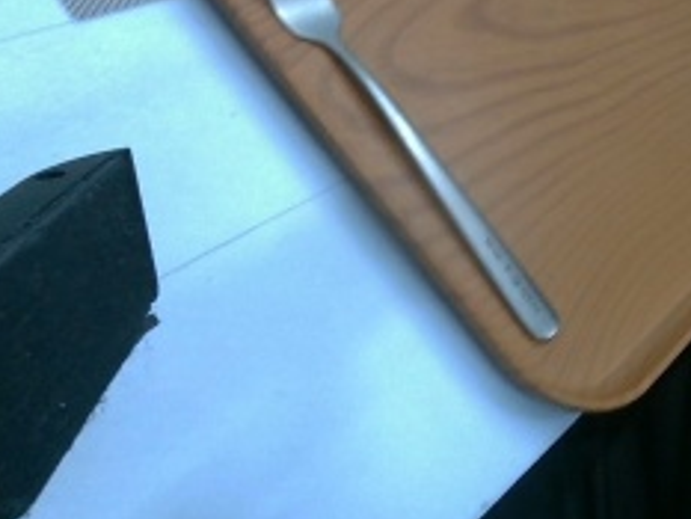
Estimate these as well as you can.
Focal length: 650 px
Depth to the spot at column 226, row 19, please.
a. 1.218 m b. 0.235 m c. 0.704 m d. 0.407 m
b.
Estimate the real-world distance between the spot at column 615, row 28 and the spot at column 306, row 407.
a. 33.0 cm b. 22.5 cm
b.
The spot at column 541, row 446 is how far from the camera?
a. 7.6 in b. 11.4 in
a.
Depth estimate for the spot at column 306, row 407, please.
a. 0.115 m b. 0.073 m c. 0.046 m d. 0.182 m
d.
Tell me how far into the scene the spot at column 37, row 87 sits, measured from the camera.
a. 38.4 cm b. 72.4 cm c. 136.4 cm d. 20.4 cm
d.
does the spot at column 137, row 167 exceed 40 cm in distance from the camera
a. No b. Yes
a.
